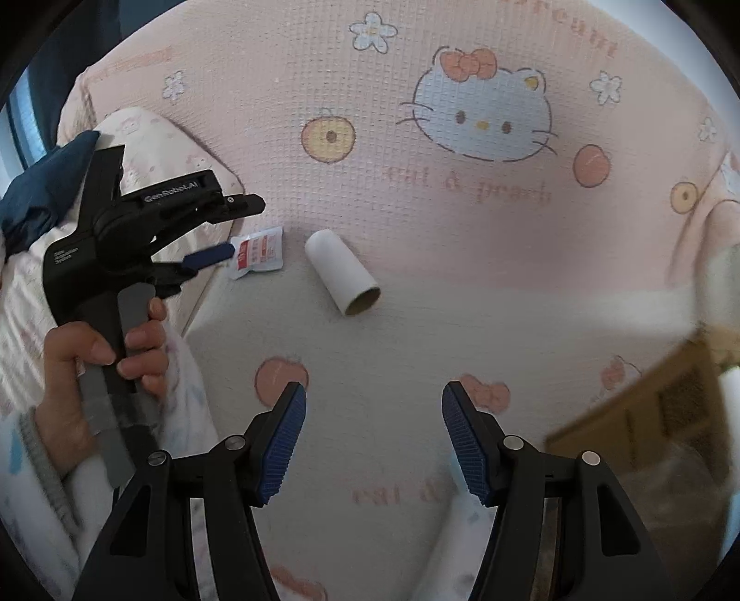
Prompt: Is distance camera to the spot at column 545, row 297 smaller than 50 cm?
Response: yes

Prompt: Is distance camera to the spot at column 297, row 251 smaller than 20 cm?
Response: no

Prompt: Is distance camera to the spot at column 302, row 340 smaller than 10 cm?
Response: no

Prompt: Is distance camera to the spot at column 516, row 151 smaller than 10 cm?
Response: no

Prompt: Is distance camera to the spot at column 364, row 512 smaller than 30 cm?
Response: yes

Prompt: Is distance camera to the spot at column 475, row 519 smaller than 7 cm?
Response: no

